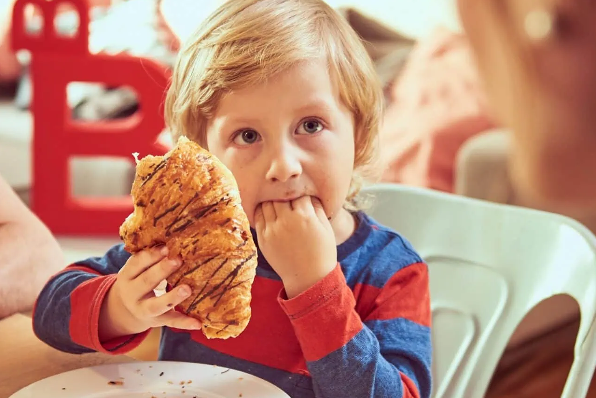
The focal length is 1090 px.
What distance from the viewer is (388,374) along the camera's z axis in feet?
4.17

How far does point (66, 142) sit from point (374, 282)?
156cm

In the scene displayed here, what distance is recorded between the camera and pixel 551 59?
50cm

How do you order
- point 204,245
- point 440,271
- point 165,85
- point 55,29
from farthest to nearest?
1. point 55,29
2. point 165,85
3. point 440,271
4. point 204,245

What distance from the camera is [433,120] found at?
3242 millimetres

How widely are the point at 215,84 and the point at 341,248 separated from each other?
0.90 feet

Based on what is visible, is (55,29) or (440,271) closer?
(440,271)

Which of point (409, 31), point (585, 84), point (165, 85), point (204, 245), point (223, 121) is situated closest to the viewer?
point (585, 84)

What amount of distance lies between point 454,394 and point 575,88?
110cm

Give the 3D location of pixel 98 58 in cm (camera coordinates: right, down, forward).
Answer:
(-52, -37, 281)

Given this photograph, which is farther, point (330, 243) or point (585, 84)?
point (330, 243)

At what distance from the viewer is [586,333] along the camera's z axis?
1345mm

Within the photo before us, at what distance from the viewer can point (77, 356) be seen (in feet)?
4.22

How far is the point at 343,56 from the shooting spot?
4.69ft

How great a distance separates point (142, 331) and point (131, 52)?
3152 mm

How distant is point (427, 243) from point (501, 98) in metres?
1.12

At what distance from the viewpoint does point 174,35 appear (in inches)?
172

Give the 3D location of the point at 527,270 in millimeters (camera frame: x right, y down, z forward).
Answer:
(314, 98, 1520)

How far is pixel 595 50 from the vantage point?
19.2 inches

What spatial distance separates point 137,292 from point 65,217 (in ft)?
5.48

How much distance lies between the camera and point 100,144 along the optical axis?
280 cm

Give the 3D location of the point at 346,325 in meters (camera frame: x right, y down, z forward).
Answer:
(0.06, 0.14, 1.26)
